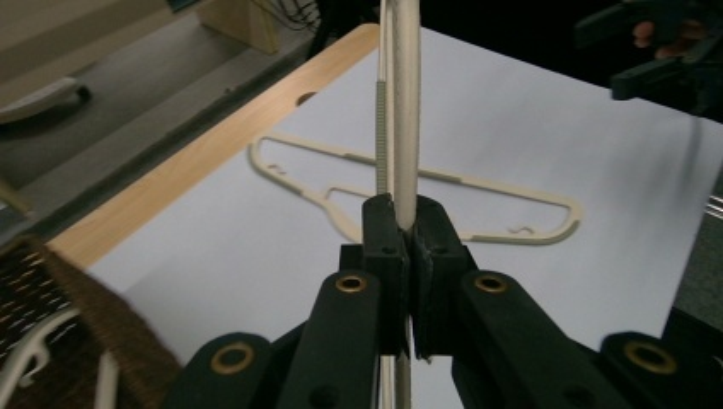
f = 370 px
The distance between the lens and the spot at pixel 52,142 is 1.43 m.
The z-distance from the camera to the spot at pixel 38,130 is 1.48 m.
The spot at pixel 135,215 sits 0.46 m from the camera.
